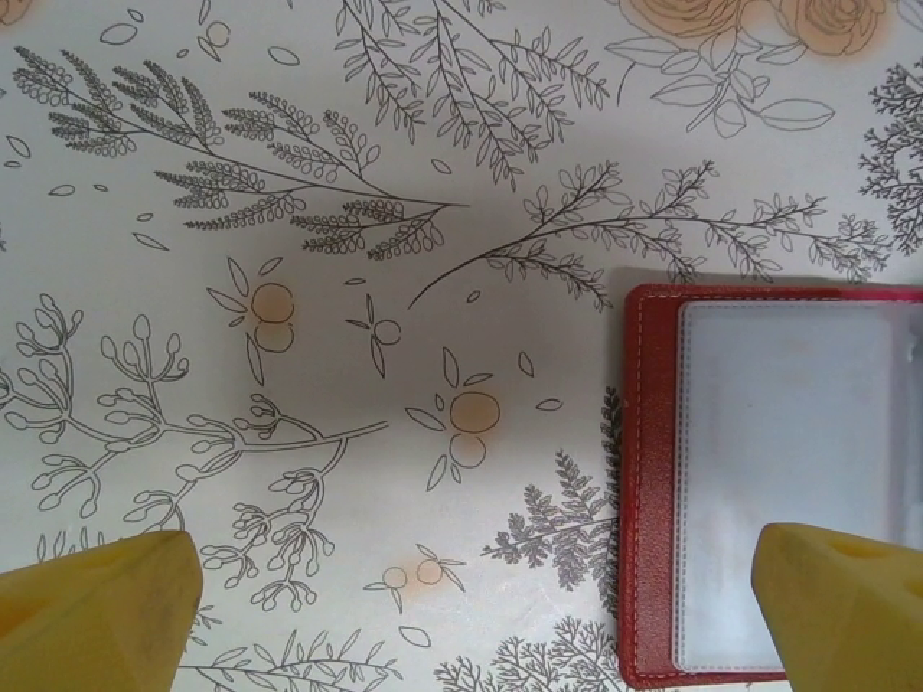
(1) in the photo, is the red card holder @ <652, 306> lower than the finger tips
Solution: No.
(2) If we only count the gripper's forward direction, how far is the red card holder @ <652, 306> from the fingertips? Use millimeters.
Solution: 64
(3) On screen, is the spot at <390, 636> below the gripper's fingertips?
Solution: Yes.
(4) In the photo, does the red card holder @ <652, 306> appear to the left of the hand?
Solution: No.
